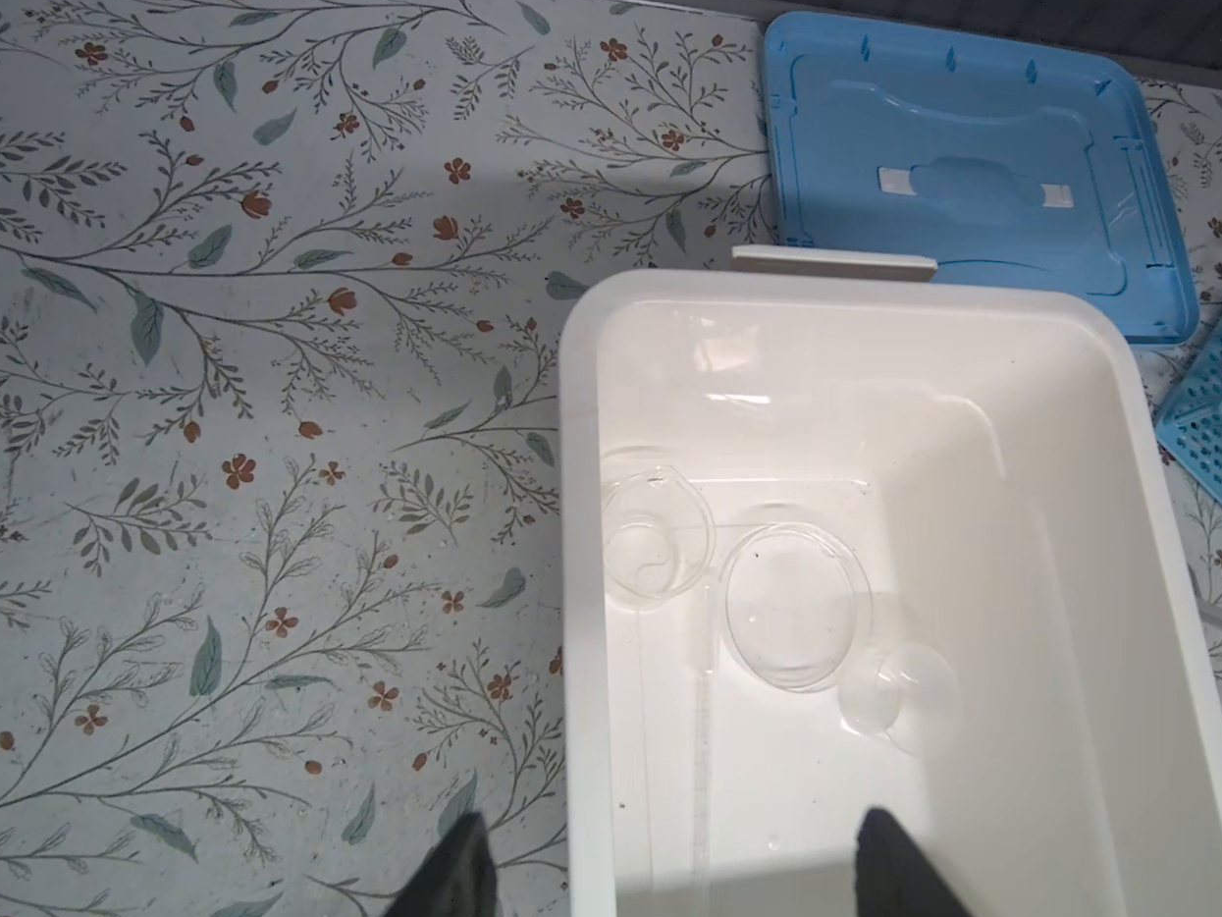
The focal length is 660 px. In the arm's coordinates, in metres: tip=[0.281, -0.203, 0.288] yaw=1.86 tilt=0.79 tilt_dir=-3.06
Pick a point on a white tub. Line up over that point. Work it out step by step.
White tub: pixel (850, 287)
Where the gripper would land: (590, 774)
Error right in the image ≈ 0.093 m
Error up in the image ≈ 0.158 m
Image right, in the arm's axes = (cos(yaw), sin(yaw)) = (cos(1.86), sin(1.86)) = (-0.285, 0.958)
Image up, in the arm's axes = (-sin(yaw), cos(yaw)) = (-0.958, -0.285)
Move = error right × image right + error up × image up = 0.093 × (-0.285, 0.958) + 0.158 × (-0.958, -0.285) = (-0.178, 0.044) m
New position = tip + move = (0.281, -0.203) + (-0.178, 0.044) = (0.103, -0.159) m
Distance to move = √((-0.178)² + 0.044²) = 0.183 m
Lined up before moving (within 0.02 m)? 0.183 ≥ 0.02, so no
